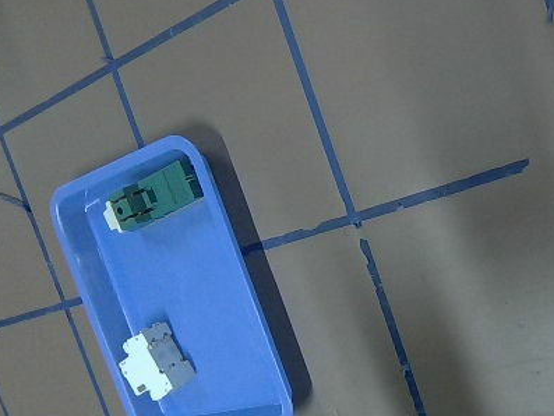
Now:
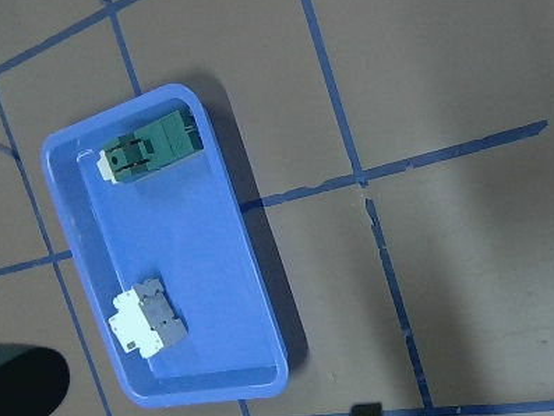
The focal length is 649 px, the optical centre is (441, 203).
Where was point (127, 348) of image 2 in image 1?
[138, 391]
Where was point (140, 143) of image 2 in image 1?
[143, 193]
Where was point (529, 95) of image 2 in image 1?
[510, 135]
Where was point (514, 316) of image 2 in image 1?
[507, 348]
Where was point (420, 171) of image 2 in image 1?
[411, 210]
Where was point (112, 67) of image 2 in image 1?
[115, 121]
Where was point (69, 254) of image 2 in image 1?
[79, 301]
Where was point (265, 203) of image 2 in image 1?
[265, 246]
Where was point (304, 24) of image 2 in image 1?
[295, 74]
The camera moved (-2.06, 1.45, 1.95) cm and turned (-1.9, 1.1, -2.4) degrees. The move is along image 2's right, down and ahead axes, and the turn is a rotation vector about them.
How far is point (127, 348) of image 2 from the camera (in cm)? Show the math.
Same point in image 1: (138, 391)
Lens distortion: small
Without the rotation = (138, 391) rotated by (1.9, -1.1, 2.4) degrees = (118, 356)
Disparity in x = 118 - 127 = -9 px, too small to triangulate
Depth by eye ~ 74.0 cm
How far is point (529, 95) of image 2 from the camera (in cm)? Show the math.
Same point in image 1: (510, 135)
Lens distortion: small
Without the rotation = (510, 135) rotated by (1.9, -1.1, 2.4) degrees = (501, 116)
Disparity in x = 501 - 529 = -28 px
Pixels from centre = 501 - 441 = 60 px
Depth = (focal length * move right - pixels from centre * move ahead) / disparity = (649 * (-2.06) - 60 * 1.95) / (-28) = (-1336.94 - 117) / (-28) = -1453.94 / (-28) = 51.9 cm
